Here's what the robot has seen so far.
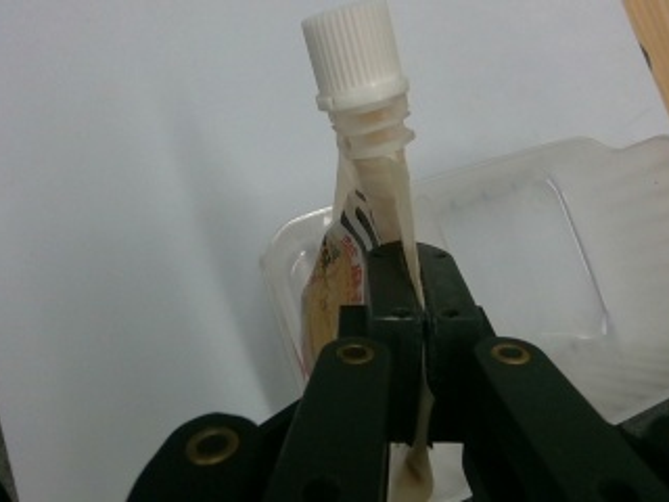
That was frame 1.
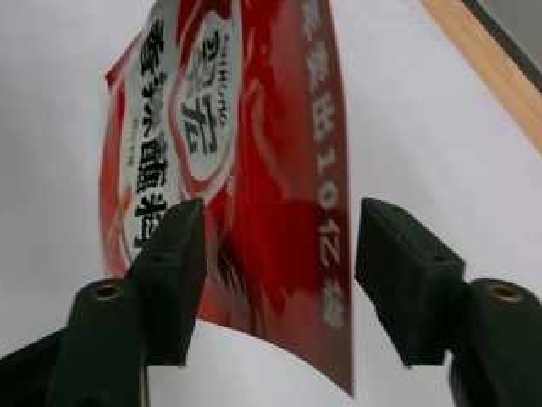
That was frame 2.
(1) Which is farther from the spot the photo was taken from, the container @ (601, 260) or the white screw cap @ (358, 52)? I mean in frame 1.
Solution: container
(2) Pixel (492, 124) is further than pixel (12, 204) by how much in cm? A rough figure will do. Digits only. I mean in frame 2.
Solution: 11
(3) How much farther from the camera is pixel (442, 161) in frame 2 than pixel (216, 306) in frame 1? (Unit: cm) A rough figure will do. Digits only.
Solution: 6
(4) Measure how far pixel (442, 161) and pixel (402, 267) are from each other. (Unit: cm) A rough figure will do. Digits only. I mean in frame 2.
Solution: 28
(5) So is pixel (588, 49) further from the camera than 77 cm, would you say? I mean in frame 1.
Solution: No.
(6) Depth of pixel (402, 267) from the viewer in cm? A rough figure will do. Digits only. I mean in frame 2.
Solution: 8
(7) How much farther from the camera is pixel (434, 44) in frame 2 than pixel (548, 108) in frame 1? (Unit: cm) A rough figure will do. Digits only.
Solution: 7
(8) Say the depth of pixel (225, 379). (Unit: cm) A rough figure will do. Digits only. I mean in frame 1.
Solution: 26
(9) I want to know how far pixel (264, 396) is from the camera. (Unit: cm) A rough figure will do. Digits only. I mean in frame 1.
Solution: 27
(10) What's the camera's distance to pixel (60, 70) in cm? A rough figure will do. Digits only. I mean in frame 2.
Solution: 30
